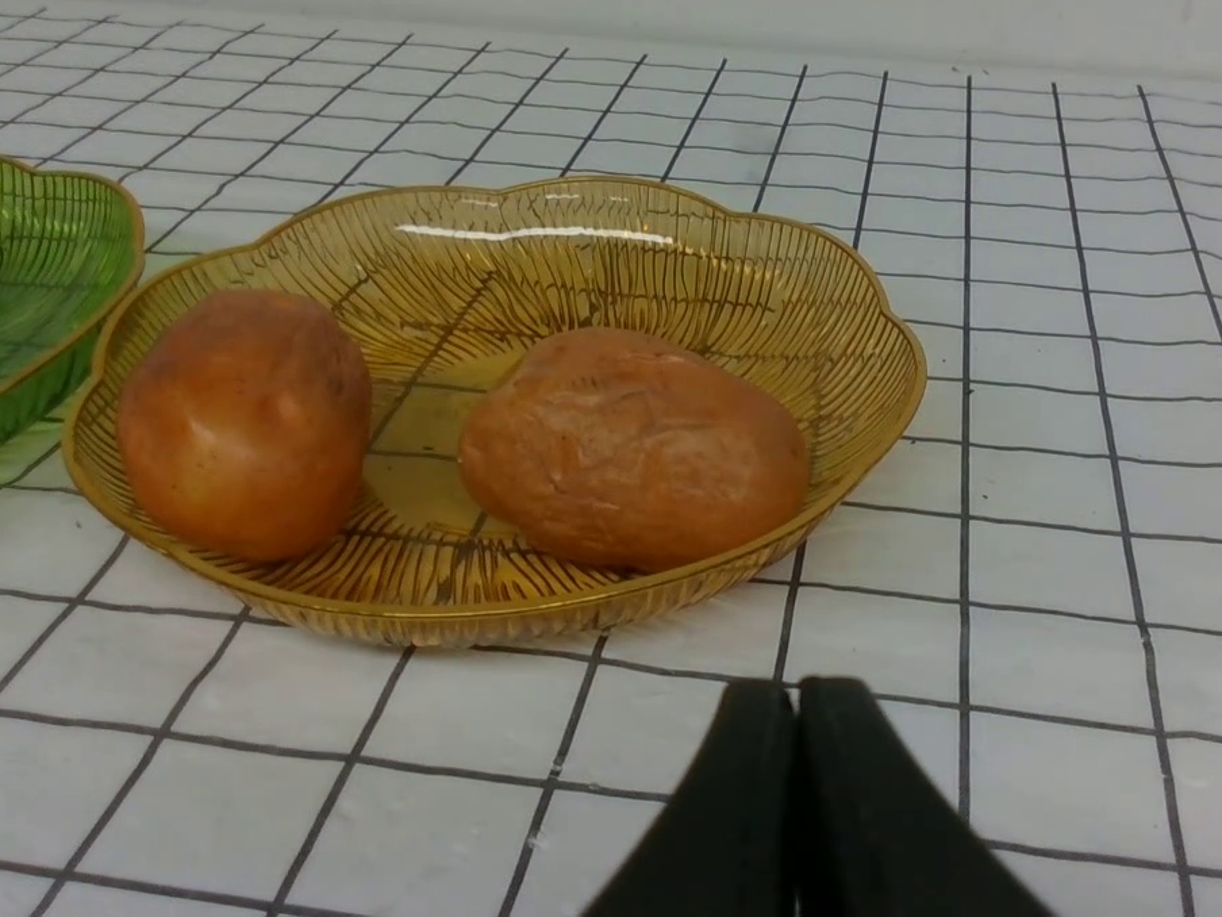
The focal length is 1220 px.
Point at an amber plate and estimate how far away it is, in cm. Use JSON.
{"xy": [456, 272], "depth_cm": 46.4}
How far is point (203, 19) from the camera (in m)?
0.761
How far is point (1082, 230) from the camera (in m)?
0.546
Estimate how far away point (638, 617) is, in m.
0.311
